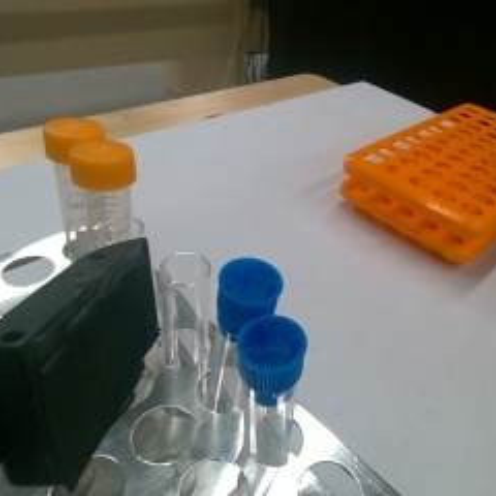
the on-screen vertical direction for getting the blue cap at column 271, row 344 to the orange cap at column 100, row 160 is up
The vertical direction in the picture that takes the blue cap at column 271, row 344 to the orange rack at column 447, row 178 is up.
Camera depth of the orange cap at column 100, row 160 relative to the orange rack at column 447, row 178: closer.
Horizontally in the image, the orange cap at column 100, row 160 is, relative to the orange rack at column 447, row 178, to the left.
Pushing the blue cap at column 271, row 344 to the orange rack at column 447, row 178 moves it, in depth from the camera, farther
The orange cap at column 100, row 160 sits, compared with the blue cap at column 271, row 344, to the left in the photo.
